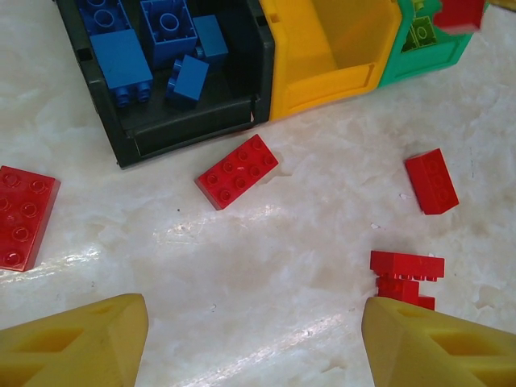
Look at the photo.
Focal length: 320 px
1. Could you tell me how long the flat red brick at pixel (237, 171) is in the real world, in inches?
2.6 in
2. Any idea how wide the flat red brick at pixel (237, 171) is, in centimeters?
3.1 cm
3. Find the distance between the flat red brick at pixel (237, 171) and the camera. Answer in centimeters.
25.6 cm
